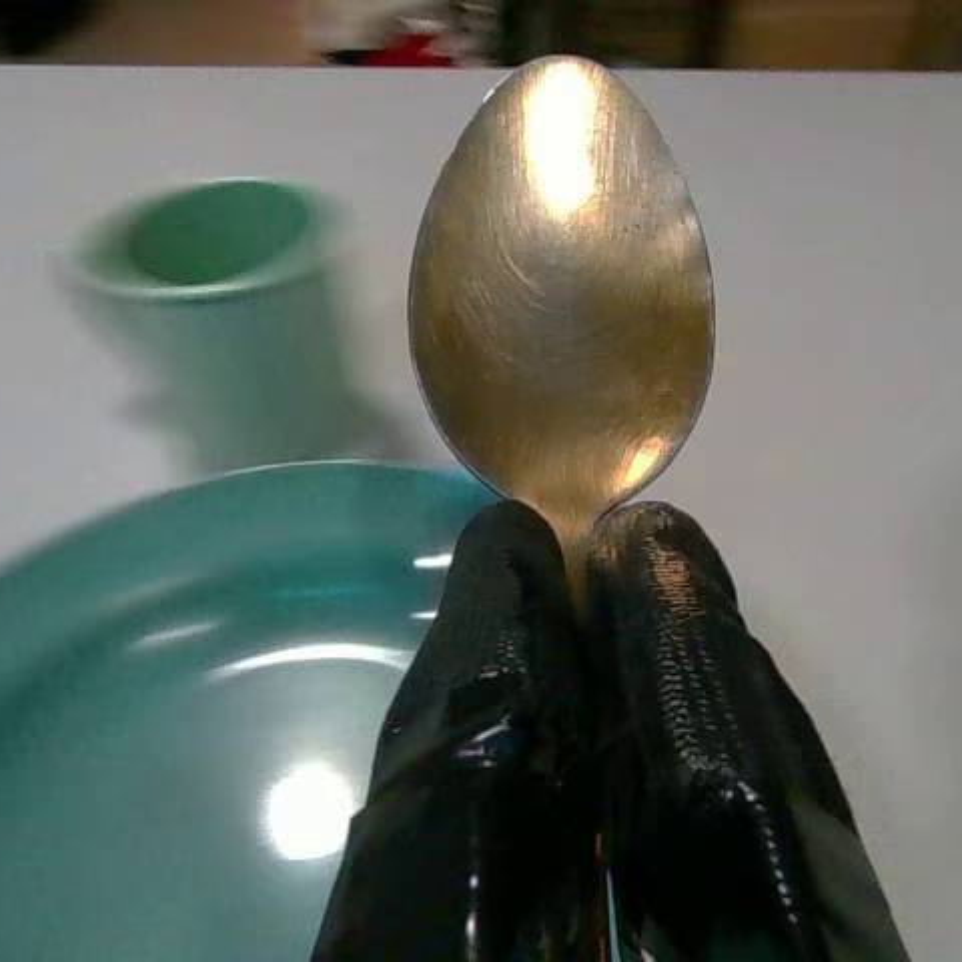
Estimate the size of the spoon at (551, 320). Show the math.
True size ≈ 5.4 cm
Endpoints: (463, 462), (664, 141)
Size in pixels = √((664 - 463)² + (462 - 141)²) = 379 px
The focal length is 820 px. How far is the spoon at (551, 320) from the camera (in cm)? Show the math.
Depth = focal length · true size / size in pixels = 820 · 5.4 / 379 = 11.7 cm
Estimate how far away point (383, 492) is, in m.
0.217
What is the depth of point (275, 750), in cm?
19.3
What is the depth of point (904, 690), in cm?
21.0
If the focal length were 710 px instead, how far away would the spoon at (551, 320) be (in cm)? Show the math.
Depth = focal length · true size / size in pixels = 710 · 5.4 / 379 = 10.1 cm
